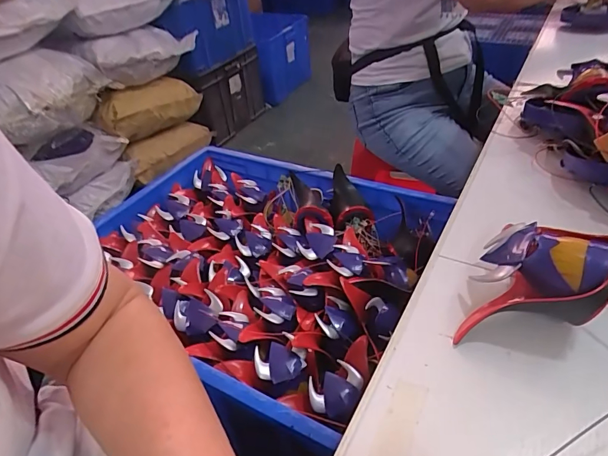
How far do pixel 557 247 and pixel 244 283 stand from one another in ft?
1.349

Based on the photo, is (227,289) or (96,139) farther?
(96,139)

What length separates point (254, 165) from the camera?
0.800m

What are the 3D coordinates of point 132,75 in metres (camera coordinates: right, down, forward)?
(-0.619, -0.552, 1.552)

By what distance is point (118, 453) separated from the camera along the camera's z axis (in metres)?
0.250

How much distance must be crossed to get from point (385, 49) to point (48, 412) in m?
0.831

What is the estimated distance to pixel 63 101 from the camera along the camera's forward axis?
4.563 feet

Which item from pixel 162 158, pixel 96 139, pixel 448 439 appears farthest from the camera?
pixel 162 158

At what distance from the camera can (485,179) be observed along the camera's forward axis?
16.51 inches

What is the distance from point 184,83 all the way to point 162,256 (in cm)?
132.7

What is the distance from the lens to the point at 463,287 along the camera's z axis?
318mm

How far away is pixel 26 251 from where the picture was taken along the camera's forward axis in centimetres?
21.7

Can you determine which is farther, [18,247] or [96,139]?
[96,139]

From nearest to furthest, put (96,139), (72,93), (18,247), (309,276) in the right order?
(18,247)
(309,276)
(72,93)
(96,139)

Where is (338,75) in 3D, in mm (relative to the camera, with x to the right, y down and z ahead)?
(84, -371, 1023)

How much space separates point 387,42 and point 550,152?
0.522 m

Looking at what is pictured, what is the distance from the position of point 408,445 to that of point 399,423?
1.3 centimetres

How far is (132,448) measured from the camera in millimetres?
229

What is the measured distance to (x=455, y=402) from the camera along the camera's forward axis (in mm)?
253

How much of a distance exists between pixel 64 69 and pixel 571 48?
1.376 metres

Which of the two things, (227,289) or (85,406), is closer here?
(85,406)

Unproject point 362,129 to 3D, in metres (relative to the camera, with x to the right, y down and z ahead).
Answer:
(0.136, -0.229, 0.974)

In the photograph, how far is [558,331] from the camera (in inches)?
10.88
